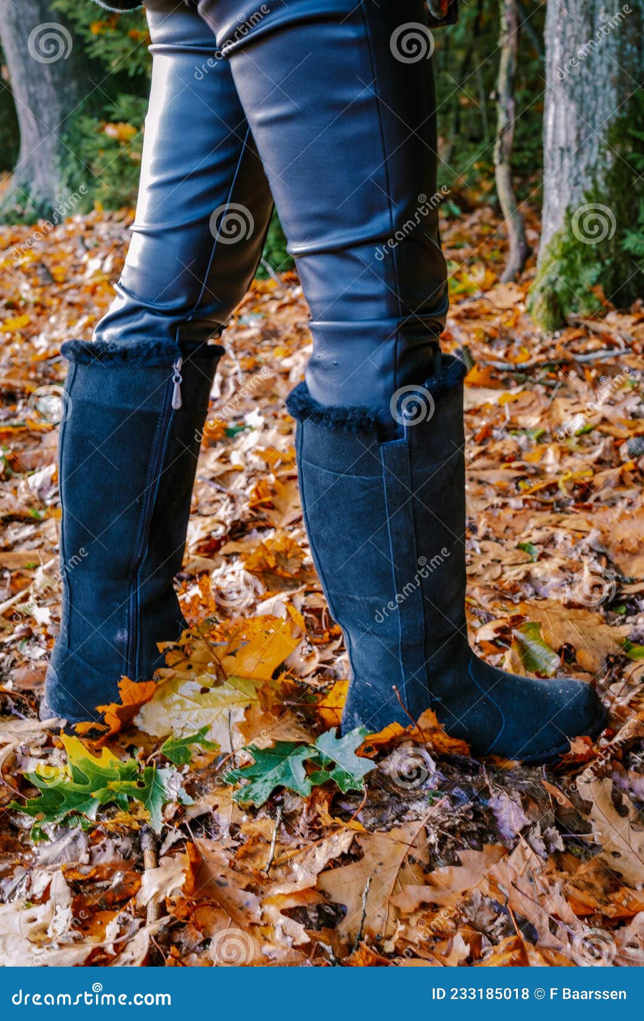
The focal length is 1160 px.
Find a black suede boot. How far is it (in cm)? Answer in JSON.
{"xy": [416, 578], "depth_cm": 104.8}
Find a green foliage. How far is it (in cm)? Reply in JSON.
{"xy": [97, 788], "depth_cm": 108.9}
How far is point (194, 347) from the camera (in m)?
1.14
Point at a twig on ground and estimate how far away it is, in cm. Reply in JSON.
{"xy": [149, 865], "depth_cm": 104.3}
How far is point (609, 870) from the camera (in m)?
1.04
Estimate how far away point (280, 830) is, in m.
1.07
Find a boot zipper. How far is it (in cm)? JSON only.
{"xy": [149, 510], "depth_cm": 114.7}
